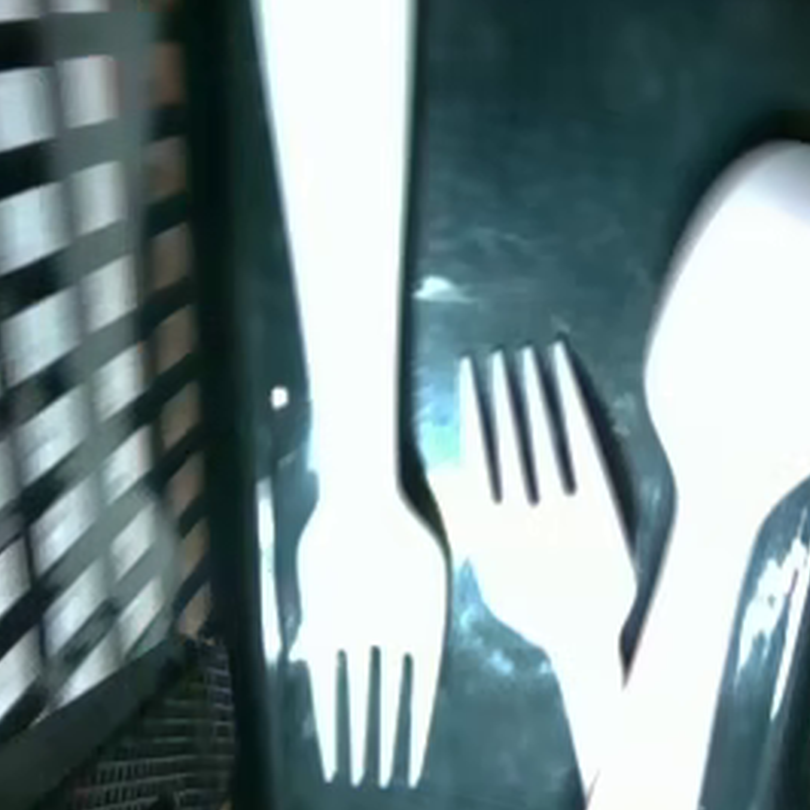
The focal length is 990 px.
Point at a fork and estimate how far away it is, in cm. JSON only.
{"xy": [531, 519], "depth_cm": 17.0}
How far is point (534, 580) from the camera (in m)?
0.174
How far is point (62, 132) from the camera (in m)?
0.110
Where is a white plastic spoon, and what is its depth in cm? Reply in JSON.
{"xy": [774, 333], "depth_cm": 14.2}
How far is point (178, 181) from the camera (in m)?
0.136
